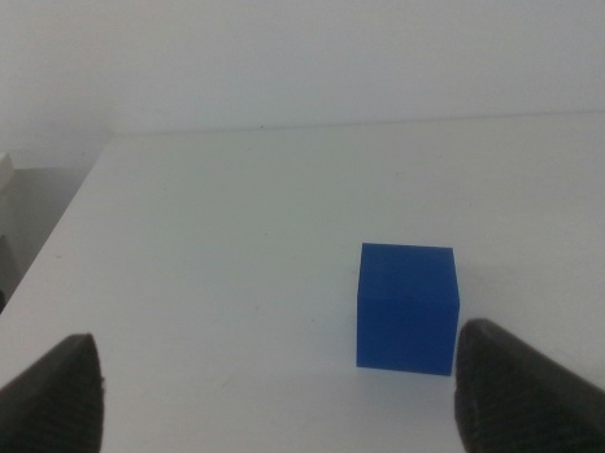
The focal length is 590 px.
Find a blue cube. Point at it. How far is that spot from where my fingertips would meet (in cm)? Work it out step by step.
Where the fingertips would meet: pixel (284, 372), depth ~ 11.9 cm
Blue cube: pixel (408, 308), depth ~ 30.2 cm
Forward = object depth - fingertip depth = 30.2 - 11.9 = 18.3 cm
Right of the fingertips ~ 7.0 cm
Down from the fingertips ~ 1.5 cm
Straight-line distance = sqrt(forward**2 + right**2 + down**2) = sqrt(18.3**2 + 7.0**2 + 1.5**2) = 19.7 cm
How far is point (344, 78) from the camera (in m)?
0.603
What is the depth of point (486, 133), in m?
0.592
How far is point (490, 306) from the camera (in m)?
0.367
